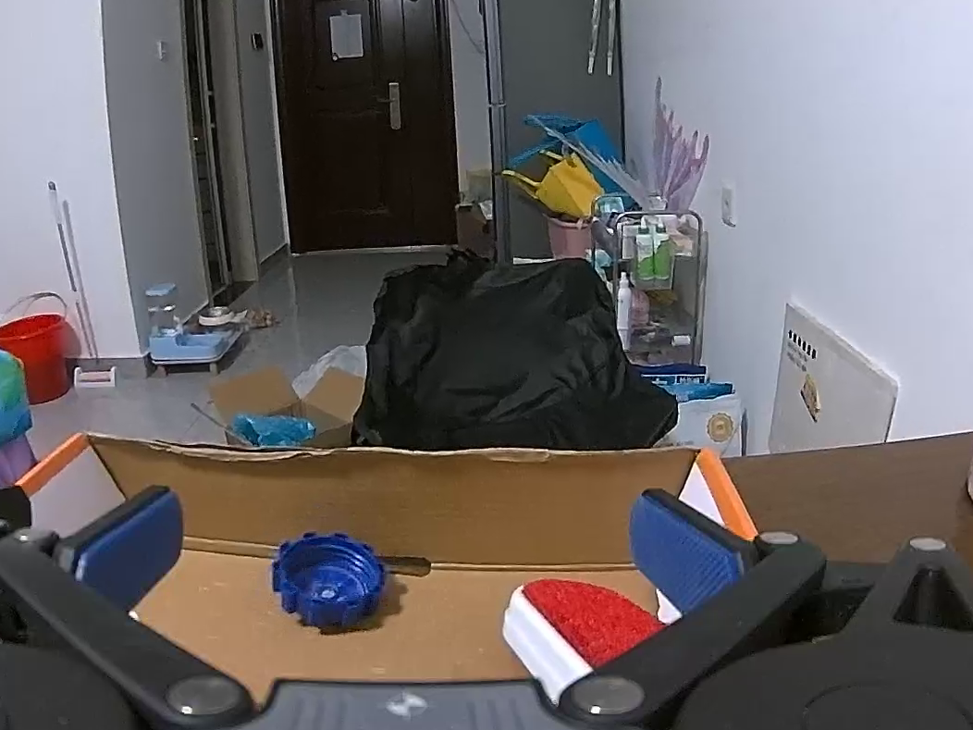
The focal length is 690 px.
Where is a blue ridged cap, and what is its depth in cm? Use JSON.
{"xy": [329, 582], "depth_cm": 30.3}
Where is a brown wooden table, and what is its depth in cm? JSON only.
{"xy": [861, 525], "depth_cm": 32.3}
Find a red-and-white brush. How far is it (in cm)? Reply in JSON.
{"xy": [584, 622], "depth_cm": 22.8}
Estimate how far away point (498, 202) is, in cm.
285.5
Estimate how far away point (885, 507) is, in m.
0.34
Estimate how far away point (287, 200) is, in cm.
457.8
